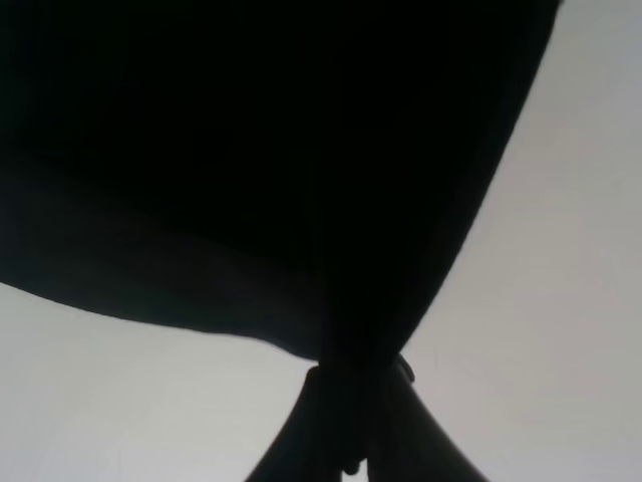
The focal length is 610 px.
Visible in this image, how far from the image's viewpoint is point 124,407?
1.025ft

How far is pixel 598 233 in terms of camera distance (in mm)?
257

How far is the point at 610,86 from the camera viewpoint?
23.9 centimetres

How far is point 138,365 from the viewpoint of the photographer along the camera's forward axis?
0.304 metres

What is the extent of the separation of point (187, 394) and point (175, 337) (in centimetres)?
3.0

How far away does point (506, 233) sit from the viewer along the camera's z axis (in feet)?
0.859

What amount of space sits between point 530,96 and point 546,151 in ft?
0.076

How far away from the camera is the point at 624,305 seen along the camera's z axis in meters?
0.265

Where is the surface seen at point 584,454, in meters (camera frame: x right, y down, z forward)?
(0.124, 0.102, 0.290)

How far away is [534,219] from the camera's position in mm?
258

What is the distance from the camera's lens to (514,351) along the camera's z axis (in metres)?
0.279

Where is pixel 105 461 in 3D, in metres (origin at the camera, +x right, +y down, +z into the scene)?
(-0.112, 0.117, 0.323)

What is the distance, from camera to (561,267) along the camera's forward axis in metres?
0.263

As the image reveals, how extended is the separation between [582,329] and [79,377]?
0.241 metres

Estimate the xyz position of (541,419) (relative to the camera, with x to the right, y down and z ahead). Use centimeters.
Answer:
(10.3, 8.4, 28.7)

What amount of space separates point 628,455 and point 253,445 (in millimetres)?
179

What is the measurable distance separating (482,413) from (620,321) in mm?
75

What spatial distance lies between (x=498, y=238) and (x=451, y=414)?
0.295ft
